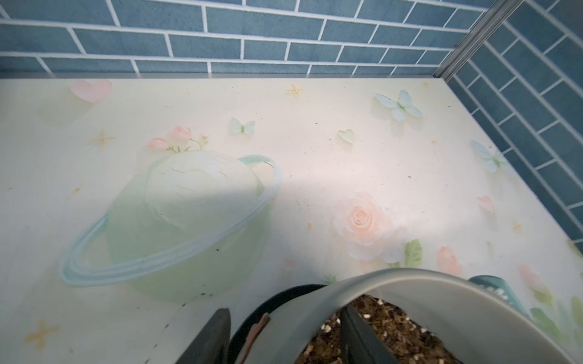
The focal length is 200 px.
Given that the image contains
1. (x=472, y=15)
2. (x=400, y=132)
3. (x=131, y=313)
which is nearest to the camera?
(x=131, y=313)

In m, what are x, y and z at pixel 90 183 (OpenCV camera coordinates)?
(-0.242, -0.014, 0.255)

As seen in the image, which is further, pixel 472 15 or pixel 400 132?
pixel 472 15

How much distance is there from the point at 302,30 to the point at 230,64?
0.149 m

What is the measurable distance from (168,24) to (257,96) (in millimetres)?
164

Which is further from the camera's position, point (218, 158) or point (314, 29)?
point (314, 29)

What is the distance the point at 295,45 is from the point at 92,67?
0.352 m

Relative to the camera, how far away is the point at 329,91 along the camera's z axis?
1.406 ft

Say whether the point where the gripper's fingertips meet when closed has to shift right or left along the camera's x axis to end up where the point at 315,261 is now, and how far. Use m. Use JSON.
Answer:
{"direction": "right", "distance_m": 0.040}

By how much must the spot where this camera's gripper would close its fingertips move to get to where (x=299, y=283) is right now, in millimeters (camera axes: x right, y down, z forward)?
(18, 54, 161)

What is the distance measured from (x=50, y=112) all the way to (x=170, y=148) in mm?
164

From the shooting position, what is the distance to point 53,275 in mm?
210

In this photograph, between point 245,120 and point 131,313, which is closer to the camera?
point 131,313

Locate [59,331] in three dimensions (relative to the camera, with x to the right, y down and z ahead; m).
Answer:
(-0.216, 0.121, 0.193)

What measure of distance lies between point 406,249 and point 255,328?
0.260 m

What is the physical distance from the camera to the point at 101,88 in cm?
31.7

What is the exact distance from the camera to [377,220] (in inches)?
12.60

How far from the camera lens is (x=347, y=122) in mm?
401

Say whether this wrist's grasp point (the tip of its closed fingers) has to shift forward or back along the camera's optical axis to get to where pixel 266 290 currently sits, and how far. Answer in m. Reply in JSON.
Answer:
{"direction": "forward", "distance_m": 0.150}

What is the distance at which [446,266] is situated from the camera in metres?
0.314

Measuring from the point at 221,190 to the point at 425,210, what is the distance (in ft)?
1.111

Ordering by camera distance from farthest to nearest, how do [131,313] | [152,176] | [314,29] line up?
[314,29], [152,176], [131,313]

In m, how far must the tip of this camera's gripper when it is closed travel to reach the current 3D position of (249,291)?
0.162

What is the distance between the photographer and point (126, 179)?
266mm

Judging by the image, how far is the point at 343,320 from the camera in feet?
0.301

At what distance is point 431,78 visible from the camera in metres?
0.543

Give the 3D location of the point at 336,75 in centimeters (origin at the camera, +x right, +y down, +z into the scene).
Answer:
(11.8, -25.6, 46.8)
